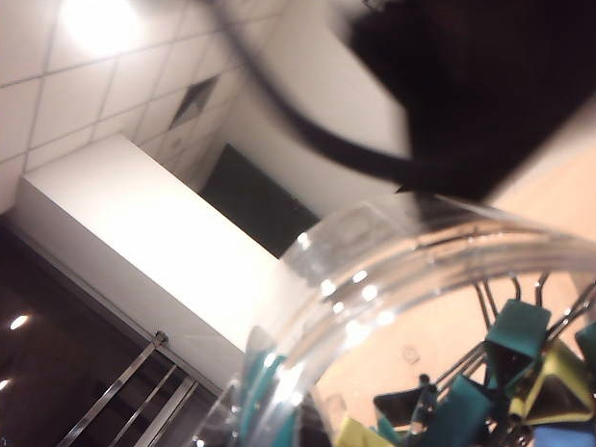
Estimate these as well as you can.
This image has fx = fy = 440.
Looking through the camera, the surface at [142, 25] is about 2.35 metres away.
From the surface at [7, 354] to the surface at [76, 279] it is 0.57 metres.
In this image, the depth of the surface at [76, 279] is roughly 2.91 metres.
Going straight from the surface at [71, 111] to the surface at [209, 312] covers 1.41 metres.
distance from the surface at [142, 25] to the surface at [203, 209] is roughly 1.24 metres
The surface at [7, 354] has a depth from the camera of 2.67 metres.
In this image, the depth of the surface at [71, 111] is roughly 2.36 metres.
Of the surface at [126, 17] and the surface at [209, 312], the shallower in depth is the surface at [126, 17].
